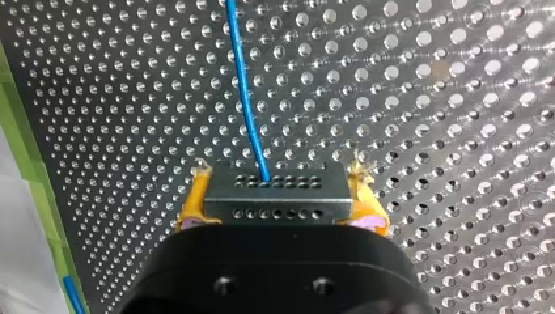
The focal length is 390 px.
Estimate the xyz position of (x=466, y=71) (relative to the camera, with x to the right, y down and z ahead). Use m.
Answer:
(0.117, -0.056, 0.243)

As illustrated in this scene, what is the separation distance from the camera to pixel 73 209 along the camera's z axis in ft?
1.519

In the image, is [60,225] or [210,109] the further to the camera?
[60,225]

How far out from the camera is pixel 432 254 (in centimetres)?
29.7

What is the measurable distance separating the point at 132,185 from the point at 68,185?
9.8cm

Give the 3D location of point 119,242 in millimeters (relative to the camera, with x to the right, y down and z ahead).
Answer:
(-179, 93, 450)

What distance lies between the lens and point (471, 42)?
0.776 ft

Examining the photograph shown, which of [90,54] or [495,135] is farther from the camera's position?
[90,54]

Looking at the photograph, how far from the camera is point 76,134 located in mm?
412

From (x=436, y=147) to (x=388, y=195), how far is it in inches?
2.00

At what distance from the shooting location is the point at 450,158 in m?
0.266

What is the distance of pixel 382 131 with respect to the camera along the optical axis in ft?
0.909

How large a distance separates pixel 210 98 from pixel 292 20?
9.8 centimetres

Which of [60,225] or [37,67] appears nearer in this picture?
[37,67]

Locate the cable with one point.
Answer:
[244, 90]

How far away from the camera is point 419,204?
0.289 metres

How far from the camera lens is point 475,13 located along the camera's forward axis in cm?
23.0

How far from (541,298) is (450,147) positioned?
0.422 feet

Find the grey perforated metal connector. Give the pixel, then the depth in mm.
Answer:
(275, 192), 114 mm
